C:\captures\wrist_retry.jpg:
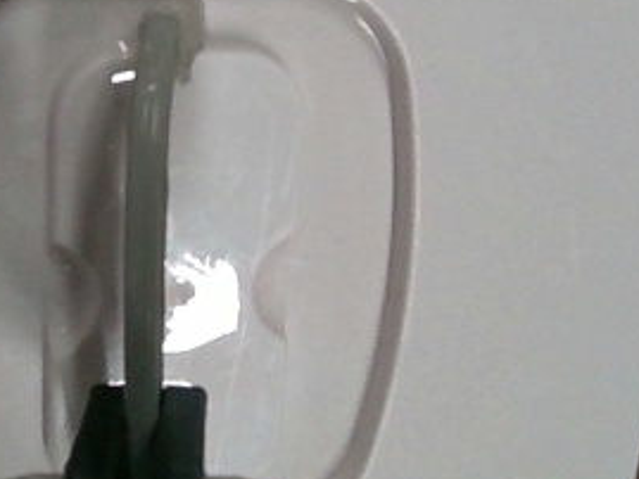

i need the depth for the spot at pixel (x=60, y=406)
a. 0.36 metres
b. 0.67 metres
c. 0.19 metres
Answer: c
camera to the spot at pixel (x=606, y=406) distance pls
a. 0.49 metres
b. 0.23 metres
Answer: b
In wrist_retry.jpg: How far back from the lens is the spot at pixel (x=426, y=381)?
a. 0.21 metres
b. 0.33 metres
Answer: a
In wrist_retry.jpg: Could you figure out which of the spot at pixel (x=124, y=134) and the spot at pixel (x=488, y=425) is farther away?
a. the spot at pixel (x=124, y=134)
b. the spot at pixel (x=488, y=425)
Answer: b
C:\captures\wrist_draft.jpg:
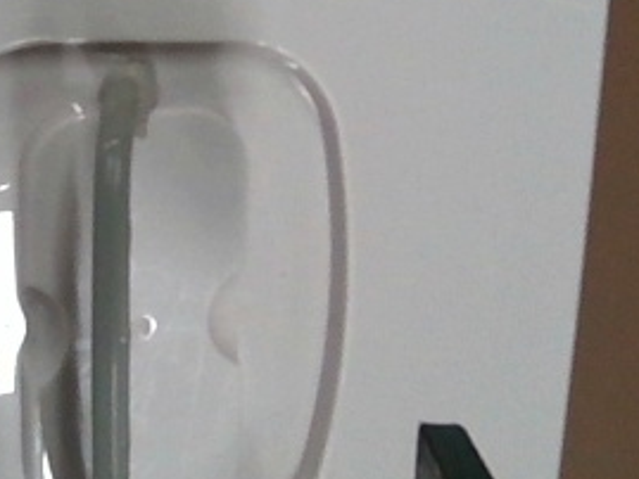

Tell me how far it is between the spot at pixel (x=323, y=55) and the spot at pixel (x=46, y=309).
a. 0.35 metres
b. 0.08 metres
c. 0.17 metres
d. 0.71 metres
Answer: b
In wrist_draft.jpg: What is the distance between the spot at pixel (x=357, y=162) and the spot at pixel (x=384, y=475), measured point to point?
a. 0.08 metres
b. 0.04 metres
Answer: a
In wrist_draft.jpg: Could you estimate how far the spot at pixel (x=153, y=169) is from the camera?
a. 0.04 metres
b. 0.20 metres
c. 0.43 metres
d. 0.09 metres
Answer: b
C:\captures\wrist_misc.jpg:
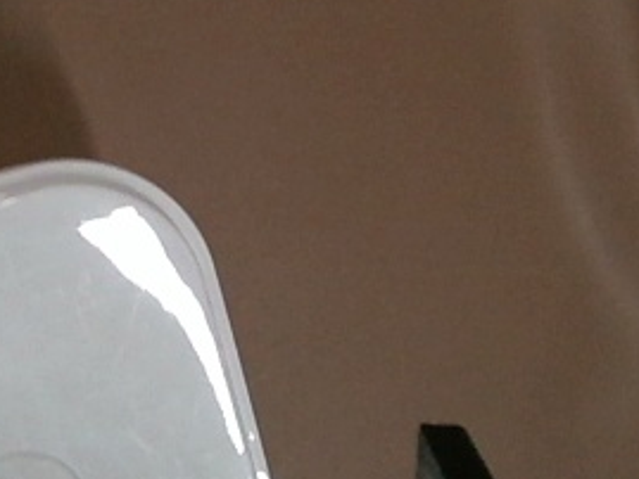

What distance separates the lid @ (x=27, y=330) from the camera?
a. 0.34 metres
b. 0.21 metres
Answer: a
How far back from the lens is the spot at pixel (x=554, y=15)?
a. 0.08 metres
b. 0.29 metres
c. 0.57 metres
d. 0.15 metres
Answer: c
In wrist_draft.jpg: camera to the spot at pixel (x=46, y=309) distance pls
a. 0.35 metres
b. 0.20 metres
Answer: b
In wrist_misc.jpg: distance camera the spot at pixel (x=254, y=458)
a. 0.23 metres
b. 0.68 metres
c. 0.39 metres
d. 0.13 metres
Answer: c
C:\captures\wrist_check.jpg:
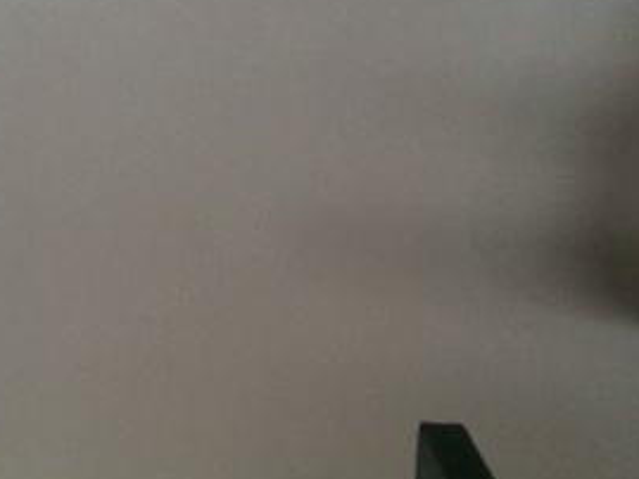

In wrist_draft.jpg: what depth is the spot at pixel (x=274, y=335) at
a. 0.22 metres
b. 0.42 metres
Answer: a
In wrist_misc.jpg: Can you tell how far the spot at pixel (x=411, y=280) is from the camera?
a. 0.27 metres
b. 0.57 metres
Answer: b
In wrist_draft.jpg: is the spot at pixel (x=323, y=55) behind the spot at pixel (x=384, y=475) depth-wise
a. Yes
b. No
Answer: b
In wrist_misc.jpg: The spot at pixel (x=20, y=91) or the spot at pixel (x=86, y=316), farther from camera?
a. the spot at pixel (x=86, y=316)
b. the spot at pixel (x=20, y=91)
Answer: b
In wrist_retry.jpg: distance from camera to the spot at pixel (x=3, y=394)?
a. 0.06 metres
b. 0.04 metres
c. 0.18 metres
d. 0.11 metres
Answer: c
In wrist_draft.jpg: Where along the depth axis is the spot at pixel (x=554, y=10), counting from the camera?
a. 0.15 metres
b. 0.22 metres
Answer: b
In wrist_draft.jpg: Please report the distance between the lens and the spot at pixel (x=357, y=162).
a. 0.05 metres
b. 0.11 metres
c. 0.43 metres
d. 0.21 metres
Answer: d
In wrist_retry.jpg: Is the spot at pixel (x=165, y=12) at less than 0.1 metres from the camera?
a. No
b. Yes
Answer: a
